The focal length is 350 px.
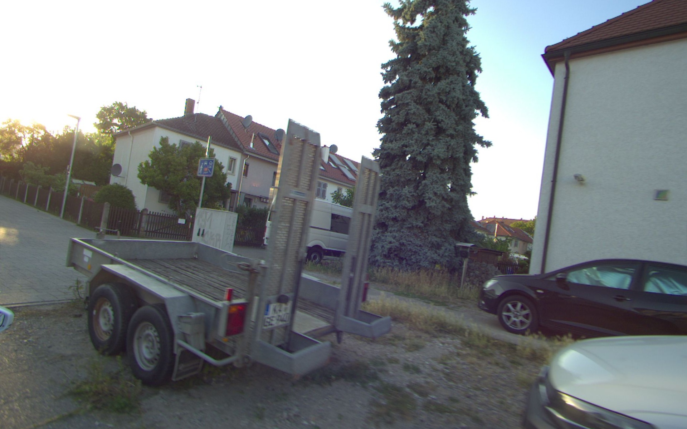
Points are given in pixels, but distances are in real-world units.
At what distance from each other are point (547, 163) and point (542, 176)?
1.03 feet

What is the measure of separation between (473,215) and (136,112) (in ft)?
173

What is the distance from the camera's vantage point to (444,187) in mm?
10755

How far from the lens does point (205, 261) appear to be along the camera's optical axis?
18.2 ft

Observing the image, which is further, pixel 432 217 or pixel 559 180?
pixel 432 217

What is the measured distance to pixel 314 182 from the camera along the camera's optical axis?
3003 mm

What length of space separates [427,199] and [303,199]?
319 inches

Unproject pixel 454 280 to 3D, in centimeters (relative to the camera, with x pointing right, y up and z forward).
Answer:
(319, -157, 1027)

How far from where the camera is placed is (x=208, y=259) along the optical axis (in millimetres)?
5561

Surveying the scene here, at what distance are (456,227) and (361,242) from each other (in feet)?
26.5

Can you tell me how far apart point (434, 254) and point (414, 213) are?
1383 millimetres

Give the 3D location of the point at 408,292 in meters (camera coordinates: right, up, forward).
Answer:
(1.65, -1.72, 9.23)

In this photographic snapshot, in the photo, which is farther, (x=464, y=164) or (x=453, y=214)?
(x=464, y=164)

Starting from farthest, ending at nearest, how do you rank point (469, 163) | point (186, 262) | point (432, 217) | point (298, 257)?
point (469, 163) → point (432, 217) → point (186, 262) → point (298, 257)

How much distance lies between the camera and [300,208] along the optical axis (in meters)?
2.93

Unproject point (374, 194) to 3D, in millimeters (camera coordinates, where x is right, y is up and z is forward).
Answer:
(333, 327, 4038)

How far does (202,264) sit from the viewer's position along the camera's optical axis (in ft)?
18.1

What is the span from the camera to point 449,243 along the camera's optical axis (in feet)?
35.8

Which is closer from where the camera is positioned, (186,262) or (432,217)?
(186,262)

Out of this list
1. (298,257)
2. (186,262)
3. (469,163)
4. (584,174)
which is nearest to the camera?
(298,257)

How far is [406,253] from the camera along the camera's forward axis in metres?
10.7

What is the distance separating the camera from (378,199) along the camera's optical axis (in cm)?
399

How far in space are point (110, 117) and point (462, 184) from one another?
54.9 m
